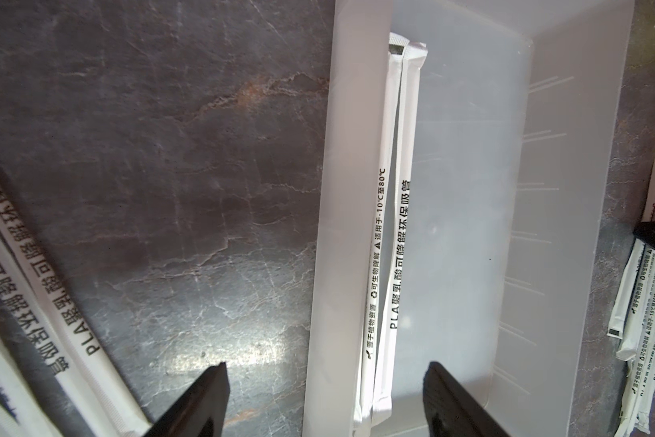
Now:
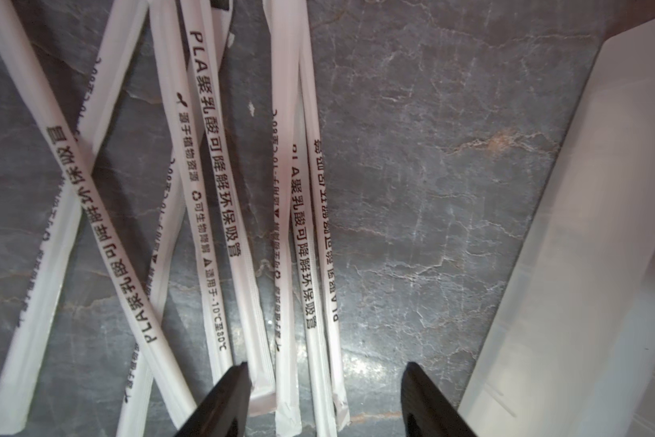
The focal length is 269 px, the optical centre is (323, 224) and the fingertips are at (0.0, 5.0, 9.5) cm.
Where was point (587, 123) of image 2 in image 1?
[339, 50]
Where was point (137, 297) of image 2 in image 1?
out of view
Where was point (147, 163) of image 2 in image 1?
out of view
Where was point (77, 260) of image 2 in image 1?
out of view
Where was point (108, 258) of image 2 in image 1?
out of view
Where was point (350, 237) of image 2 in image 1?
[86, 250]
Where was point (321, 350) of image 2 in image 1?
[89, 391]
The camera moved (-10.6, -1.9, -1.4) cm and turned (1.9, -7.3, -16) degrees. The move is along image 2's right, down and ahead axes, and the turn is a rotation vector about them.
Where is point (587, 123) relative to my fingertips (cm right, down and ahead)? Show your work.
Same point in image 1: (339, 50)
Lens distortion: small
With the camera's turn undone = (339, 50) rotated by (-1.9, 7.3, 16) degrees = (420, 74)
Disparity in x = 420 - 587 = -167 px
Pixels from centre = 420 - 323 = 97 px
Depth = (focal length * move right - pixels from centre * move ahead) / disparity = (269 * (-10.6) - 97 * (-1.4)) / (-167) = (-2851.4 - (-135.8)) / (-167) = -2715.6 / (-167) = 16.3 cm
Right of the camera ~ 16.1 cm
Down from the camera ~ -5.7 cm
From the fingertips = (right, down, depth) - fingertips = (16.1, -5.7, 16.3) - (0.0, 5.0, 9.5) = (16.1, -10.7, 6.8) cm
Is that point where the fingertips would close? no
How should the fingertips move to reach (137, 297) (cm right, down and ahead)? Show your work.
Same point in image 1: out of view, so can't triangulate
Depth ~ 11.8 cm
Right of the camera ~ -8.2 cm
Down from the camera ~ 3.0 cm
From the fingertips = (right, down, depth) - fingertips = (-8.2, 3.0, 11.8) - (0.0, 5.0, 9.5) = (-8.2, -2.0, 2.3) cm
Is that point where the fingertips would close? no
